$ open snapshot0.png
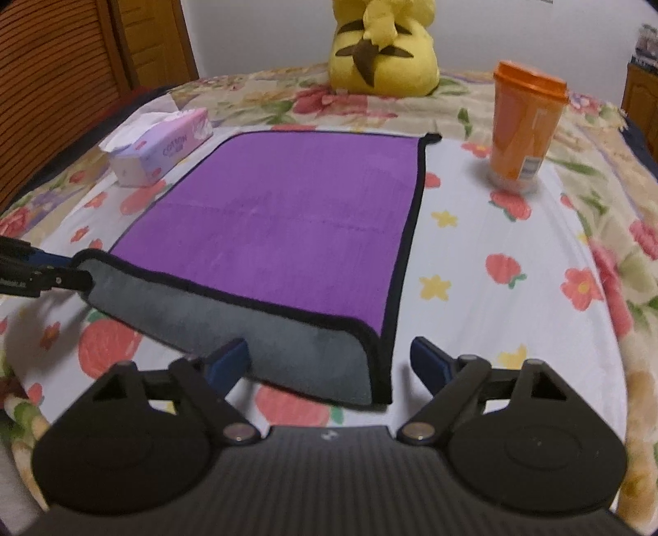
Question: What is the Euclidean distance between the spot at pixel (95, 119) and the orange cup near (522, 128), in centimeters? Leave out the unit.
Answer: 104

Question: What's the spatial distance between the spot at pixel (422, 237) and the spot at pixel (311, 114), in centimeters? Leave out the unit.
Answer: 41

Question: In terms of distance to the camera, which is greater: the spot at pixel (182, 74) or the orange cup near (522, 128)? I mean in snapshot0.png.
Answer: spot at pixel (182, 74)

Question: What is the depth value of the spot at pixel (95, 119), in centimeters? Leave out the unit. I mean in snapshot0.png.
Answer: 63

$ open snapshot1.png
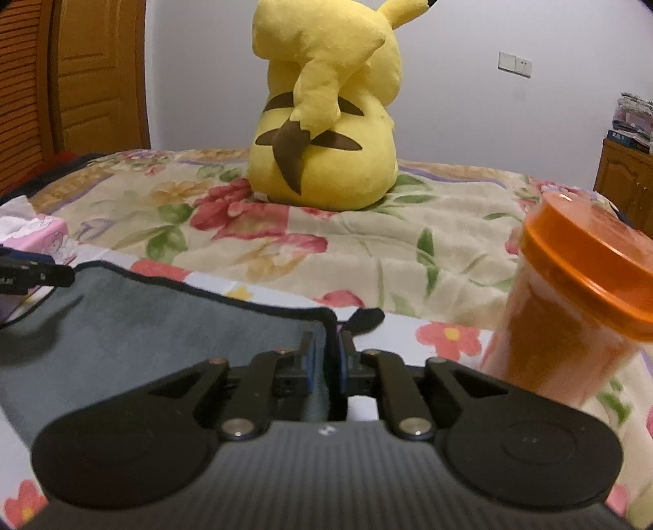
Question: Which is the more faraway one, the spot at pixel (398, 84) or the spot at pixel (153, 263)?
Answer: spot at pixel (398, 84)

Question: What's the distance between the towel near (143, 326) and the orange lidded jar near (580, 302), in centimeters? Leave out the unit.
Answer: 26

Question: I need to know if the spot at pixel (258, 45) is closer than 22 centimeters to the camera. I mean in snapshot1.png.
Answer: No

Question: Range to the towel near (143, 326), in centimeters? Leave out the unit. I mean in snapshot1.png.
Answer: 20

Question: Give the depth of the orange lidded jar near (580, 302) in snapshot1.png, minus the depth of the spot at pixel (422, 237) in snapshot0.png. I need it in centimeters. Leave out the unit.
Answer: -18

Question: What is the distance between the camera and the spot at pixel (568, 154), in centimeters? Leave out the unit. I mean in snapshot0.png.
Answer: 38

